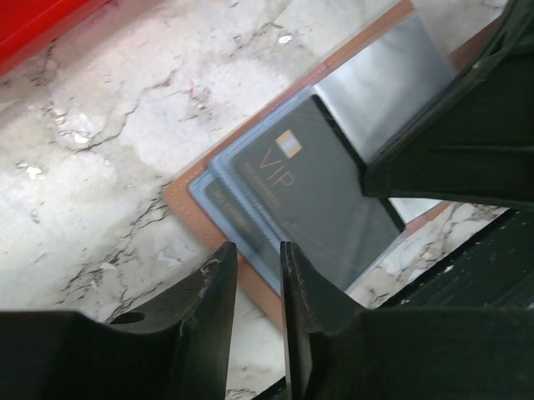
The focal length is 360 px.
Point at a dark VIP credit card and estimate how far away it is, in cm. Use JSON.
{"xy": [297, 166], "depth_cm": 17.5}
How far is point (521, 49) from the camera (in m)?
0.123
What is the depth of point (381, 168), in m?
0.169
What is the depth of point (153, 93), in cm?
15.8
